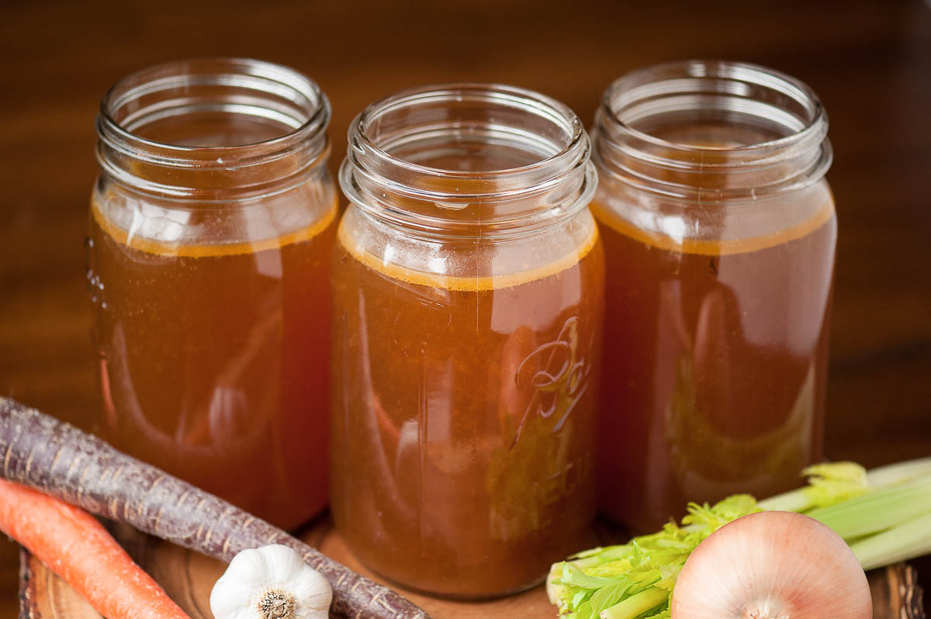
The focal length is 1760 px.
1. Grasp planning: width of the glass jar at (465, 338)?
Probably around 93 mm.
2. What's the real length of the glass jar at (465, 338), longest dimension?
Somewhere around 180 mm.
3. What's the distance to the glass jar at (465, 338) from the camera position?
600 mm from the camera.
